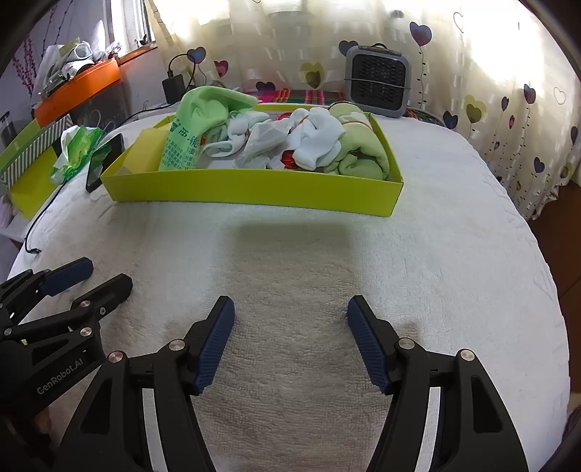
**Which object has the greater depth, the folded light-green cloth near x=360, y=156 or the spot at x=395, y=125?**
spot at x=395, y=125

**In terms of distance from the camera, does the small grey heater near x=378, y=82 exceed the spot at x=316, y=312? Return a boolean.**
true

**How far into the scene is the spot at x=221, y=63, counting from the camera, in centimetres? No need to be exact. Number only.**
40

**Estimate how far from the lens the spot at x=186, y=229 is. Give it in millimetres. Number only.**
161

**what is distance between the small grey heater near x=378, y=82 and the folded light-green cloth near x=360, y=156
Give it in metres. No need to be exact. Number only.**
0.26

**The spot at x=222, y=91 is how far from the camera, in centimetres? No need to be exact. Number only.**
17

